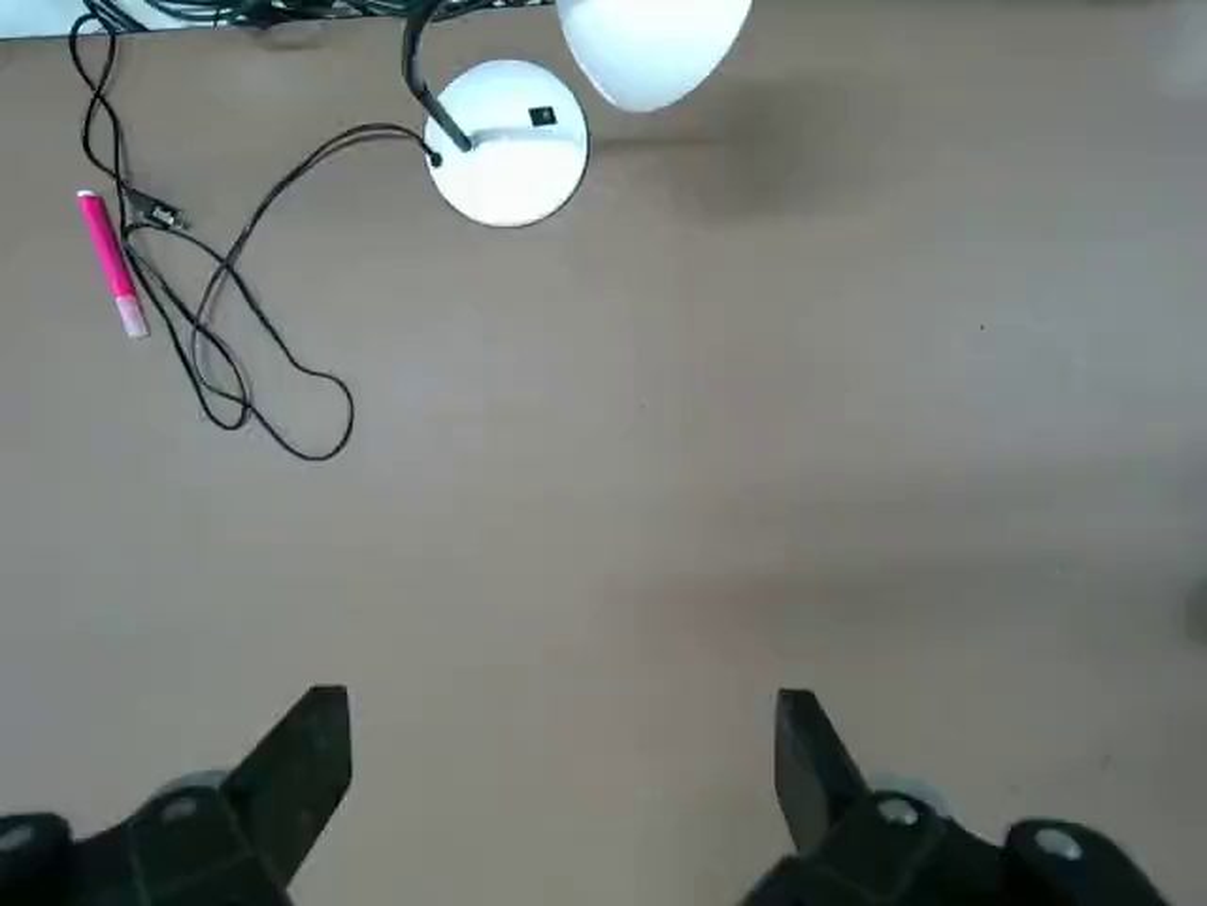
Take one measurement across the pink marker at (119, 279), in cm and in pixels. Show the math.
Physical size ≈ 13.2 cm
Edges: (87, 191), (140, 337)
Size in the image = √((140 − 87)² + (337 − 191)²) = 155 px
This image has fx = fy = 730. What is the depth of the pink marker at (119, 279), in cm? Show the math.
Distance = focal length × physical size / size in the image = 730 × 13.2 / 155 = 62.2 cm
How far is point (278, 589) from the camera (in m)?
0.65
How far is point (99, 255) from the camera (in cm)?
63.9
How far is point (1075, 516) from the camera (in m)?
0.63
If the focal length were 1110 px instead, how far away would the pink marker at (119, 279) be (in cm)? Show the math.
Distance = focal length × physical size / size in the image = 1110 × 13.2 / 155 = 94.5 cm
